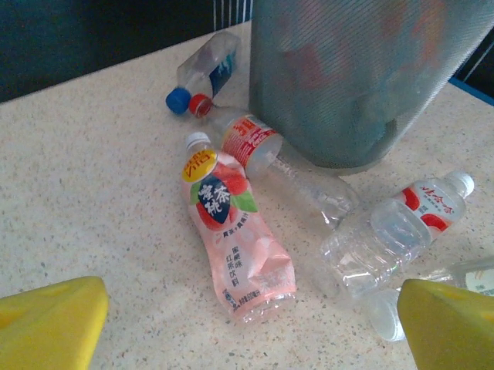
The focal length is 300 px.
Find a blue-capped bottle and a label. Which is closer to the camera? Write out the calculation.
Blue-capped bottle: at (206, 71), depth ≈ 41.6 cm
Label: at (245, 134), depth ≈ 33.6 cm
Comparison: 33.6 < 41.6
Closer to the camera: label
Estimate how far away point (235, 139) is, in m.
0.338
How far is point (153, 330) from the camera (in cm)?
26.5
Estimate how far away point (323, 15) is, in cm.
23.1
